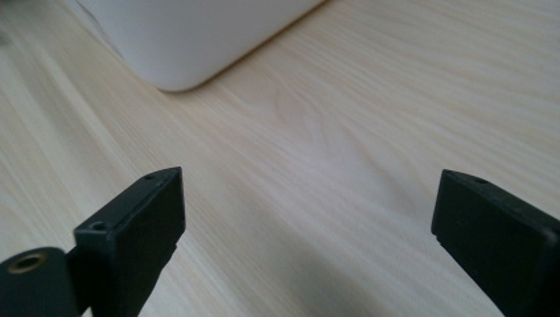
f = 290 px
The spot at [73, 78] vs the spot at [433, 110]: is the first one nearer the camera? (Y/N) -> N.
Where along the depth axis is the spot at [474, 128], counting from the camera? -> 18.1cm.
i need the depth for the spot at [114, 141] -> 19.7cm.
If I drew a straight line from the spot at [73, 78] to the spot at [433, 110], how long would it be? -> 27.7cm.
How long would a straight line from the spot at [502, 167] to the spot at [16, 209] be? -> 29.5cm.
